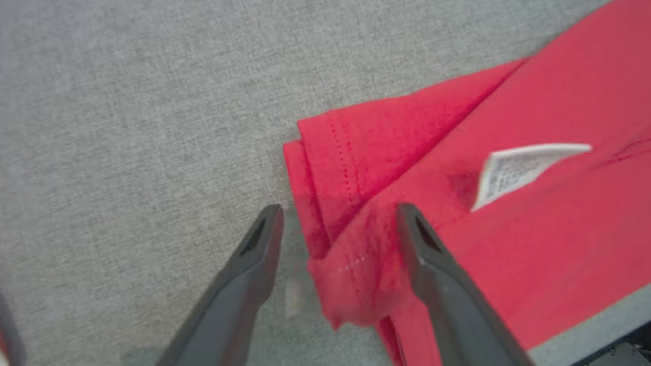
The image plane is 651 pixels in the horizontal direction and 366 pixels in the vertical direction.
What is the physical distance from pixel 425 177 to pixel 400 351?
2.97 inches

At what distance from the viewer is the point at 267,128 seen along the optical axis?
4.99 inches

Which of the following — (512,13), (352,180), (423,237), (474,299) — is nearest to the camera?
(474,299)

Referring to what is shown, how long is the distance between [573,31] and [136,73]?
19.8 cm

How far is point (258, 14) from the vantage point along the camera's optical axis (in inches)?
5.18

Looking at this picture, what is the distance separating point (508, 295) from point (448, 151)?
0.069 m

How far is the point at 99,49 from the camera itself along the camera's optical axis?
0.128 m

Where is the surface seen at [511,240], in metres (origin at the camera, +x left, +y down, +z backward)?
(-0.080, 0.025, -0.122)

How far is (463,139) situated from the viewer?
0.116 meters

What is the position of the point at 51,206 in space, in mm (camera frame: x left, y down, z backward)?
(108, 9, -121)

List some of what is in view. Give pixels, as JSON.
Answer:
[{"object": "white label", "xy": [526, 168]}]

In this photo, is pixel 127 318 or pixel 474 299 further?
pixel 127 318

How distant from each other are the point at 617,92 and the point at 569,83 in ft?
0.079

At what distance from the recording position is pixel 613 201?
12.6 cm

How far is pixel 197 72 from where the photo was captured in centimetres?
12.8

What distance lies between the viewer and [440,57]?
5.25 inches

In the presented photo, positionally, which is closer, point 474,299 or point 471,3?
point 474,299

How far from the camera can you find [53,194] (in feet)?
0.397
